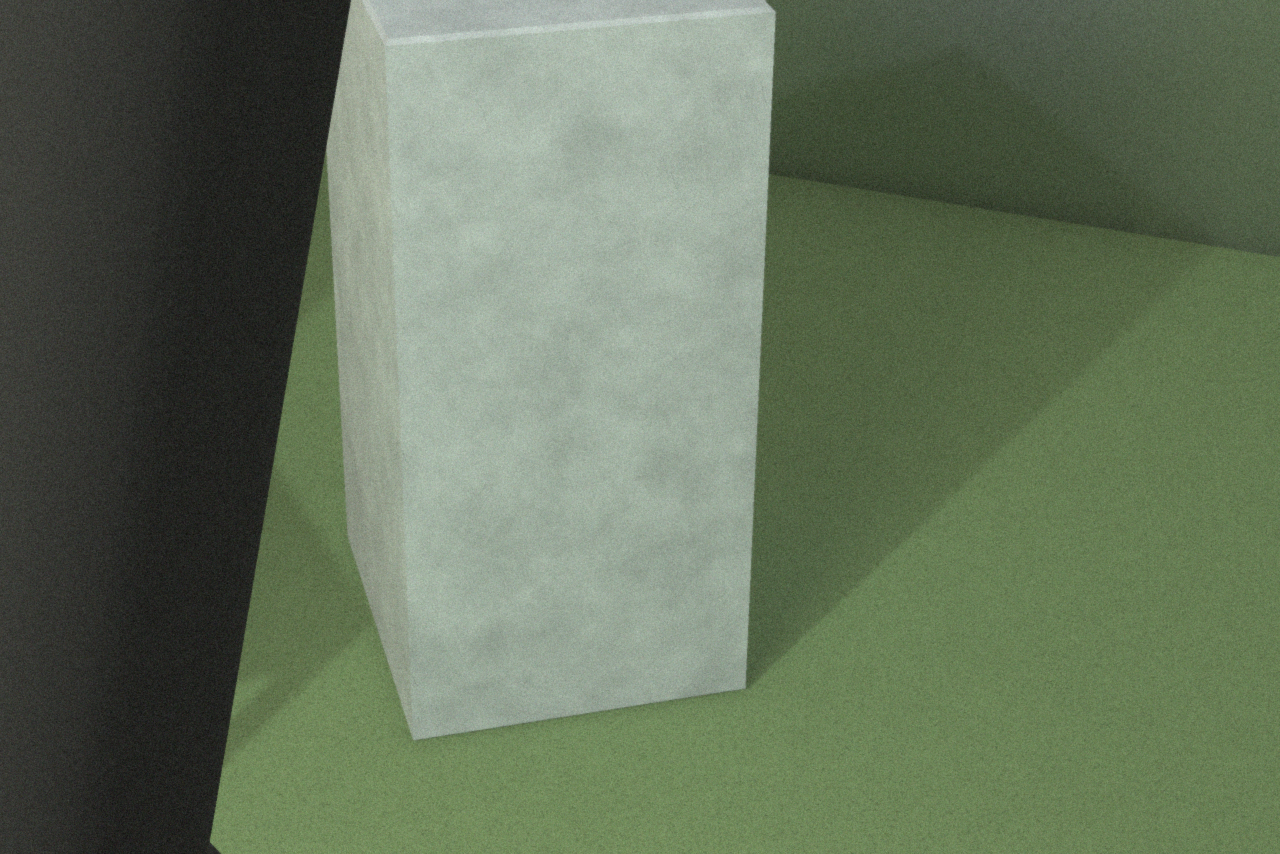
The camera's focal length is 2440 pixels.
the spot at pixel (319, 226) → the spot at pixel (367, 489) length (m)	0.9
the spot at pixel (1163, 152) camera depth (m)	3.1
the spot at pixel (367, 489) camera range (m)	2.3
